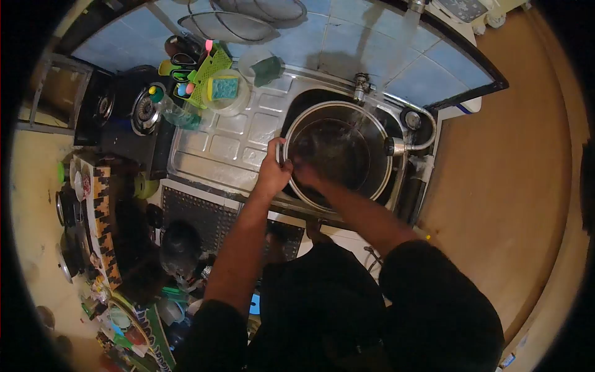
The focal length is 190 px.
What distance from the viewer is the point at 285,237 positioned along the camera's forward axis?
1.269 meters

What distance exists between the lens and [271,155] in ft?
1.415

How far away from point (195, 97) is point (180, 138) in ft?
0.517

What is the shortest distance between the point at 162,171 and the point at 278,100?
0.432m

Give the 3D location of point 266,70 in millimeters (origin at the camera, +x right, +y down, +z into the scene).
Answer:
(-94, -297, 416)

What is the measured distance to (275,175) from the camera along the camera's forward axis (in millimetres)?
412

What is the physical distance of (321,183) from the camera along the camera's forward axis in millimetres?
475

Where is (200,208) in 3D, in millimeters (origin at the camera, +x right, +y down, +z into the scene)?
(-753, 159, 1250)

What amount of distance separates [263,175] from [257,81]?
0.826 ft

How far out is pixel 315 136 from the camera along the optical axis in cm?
66.4

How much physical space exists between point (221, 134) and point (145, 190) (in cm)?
112.0

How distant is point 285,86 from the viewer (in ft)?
1.678

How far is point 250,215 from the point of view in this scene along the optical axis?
0.365m

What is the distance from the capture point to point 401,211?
51.7 cm

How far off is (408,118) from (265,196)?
0.489 meters

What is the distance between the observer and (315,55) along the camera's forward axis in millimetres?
410

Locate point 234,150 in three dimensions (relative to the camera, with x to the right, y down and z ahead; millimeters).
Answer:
(-206, -108, 531)

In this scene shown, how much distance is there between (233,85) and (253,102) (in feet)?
0.277

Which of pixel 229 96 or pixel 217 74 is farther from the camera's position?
pixel 229 96
